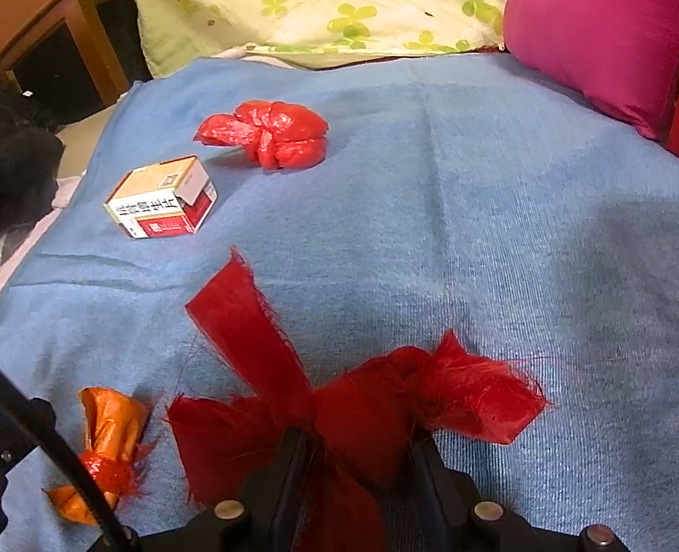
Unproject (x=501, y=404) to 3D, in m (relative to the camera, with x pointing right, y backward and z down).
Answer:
(0.049, -0.102, 0.037)

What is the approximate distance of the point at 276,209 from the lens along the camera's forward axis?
269 millimetres

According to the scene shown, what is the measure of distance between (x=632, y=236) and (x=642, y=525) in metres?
0.162

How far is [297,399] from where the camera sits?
11.6cm

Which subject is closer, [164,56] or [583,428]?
[583,428]

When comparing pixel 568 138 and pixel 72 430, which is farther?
pixel 568 138

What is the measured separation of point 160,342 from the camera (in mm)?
207

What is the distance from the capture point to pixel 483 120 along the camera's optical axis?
301 millimetres

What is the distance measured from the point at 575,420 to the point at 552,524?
41 millimetres

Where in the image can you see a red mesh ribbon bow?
[363,402]

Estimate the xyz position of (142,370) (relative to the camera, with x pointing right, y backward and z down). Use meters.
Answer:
(-0.115, -0.195, 0.051)

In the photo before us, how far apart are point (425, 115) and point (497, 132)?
73mm

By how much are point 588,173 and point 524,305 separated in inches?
5.55

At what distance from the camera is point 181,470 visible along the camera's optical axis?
0.145 m

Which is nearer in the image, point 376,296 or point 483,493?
point 483,493

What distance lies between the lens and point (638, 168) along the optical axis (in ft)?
0.736

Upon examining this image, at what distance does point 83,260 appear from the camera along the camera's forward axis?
31.5 cm

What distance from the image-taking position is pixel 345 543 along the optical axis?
3.63 inches
